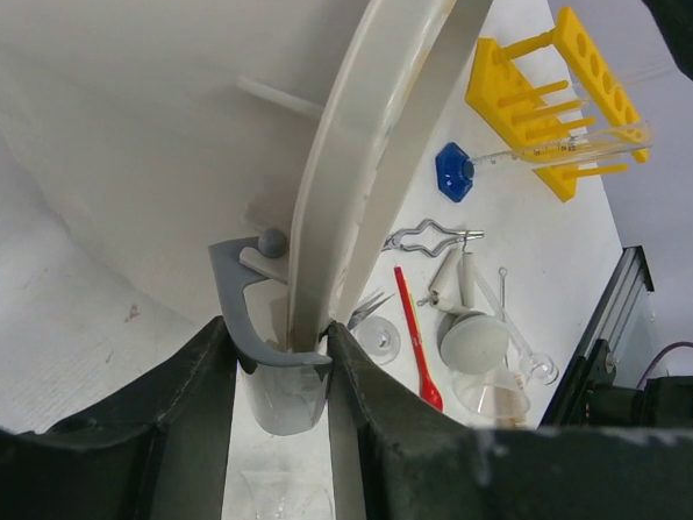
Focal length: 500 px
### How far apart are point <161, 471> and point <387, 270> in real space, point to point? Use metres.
Around 0.374 m.

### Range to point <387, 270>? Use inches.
About 17.0 in.

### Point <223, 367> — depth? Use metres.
Approximately 0.116 m.

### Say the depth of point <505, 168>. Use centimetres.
Roughly 57.9 cm from the viewpoint.

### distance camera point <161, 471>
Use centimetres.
It's 6.4 cm away.

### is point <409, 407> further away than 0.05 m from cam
Yes.

